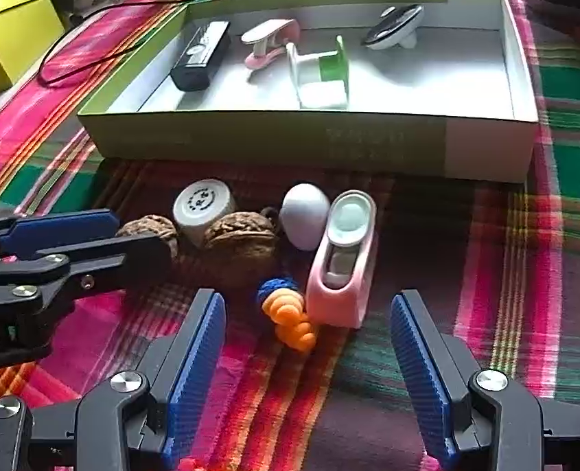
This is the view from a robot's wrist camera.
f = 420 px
**Question:** Point (298, 92) to point (29, 117), how far?
[A] 26.7 centimetres
[B] 55.7 centimetres
**Answer:** [A] 26.7 centimetres

**Question:** Point (564, 327) to point (58, 244), how far?
[A] 35.0 centimetres
[B] 20.8 centimetres
[C] 7.3 centimetres
[D] 12.4 centimetres
**Answer:** [B] 20.8 centimetres

**Question:** Point (291, 448) to point (327, 362), how far?
[A] 3.3 centimetres
[B] 1.5 centimetres
[C] 0.7 centimetres
[D] 0.3 centimetres
**Answer:** [A] 3.3 centimetres

**Question:** What's the camera depth reading for point (29, 117)?
[A] 32.9 centimetres
[B] 64.0 centimetres
**Answer:** [A] 32.9 centimetres

**Question:** quick q: point (564, 327) under 20 centimetres from the cam?
[A] No
[B] Yes
**Answer:** [B] Yes

**Question:** Estimate how far from the lens point (327, 362) is.
[A] 3.0 centimetres
[B] 14.2 centimetres
[C] 5.1 centimetres
[D] 8.5 centimetres
**Answer:** [B] 14.2 centimetres

**Question:** what is the distance from camera to point (298, 92) minus the distance to point (291, 448)
[A] 106.9 centimetres
[B] 11.1 centimetres
[C] 23.6 centimetres
[D] 50.3 centimetres
**Answer:** [B] 11.1 centimetres

**Question:** Does the camera see point (58, 244) from a shorter distance than point (316, 391)?
[A] No
[B] Yes
**Answer:** [A] No

